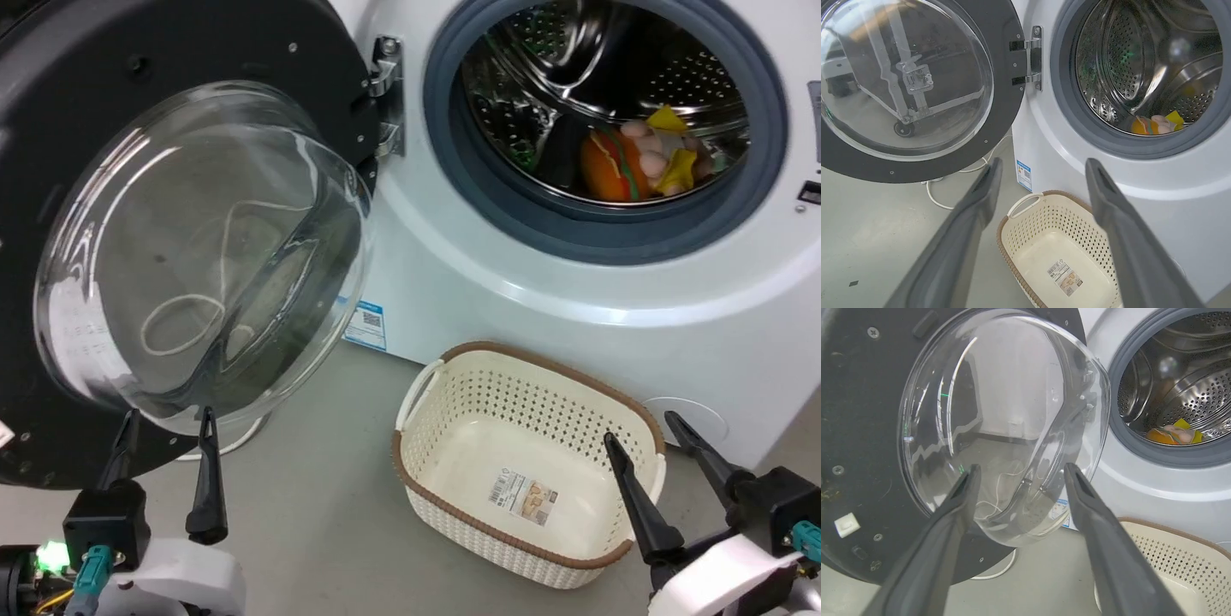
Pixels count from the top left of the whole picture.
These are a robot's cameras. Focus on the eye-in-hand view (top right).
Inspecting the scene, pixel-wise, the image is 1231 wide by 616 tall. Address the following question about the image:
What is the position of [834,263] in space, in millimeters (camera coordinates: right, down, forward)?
(-557, 319, 610)

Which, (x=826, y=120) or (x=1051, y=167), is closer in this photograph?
(x=826, y=120)

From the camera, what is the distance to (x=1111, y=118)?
0.72m

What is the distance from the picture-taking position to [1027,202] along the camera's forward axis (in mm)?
663

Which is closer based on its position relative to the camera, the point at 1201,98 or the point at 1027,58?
the point at 1027,58

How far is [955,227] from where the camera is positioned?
7.2cm

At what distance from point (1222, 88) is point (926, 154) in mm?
471

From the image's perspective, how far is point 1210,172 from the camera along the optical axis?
315 mm

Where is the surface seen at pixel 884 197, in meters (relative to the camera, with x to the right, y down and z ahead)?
(-0.537, 0.167, 0.817)

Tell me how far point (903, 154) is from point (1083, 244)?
49.7 centimetres

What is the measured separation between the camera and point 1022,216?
557mm

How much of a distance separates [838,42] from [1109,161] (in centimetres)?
50.7

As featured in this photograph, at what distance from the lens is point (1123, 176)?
17.50 inches

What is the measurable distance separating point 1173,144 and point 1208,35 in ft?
1.32

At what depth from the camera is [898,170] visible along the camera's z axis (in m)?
0.45

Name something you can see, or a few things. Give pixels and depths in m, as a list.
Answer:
- barcode sticker (1064,275): 0.540 m
- door (893,81): 0.322 m
- basket (1005,221): 0.512 m

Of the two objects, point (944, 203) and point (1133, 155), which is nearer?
point (1133, 155)

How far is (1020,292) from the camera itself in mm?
519
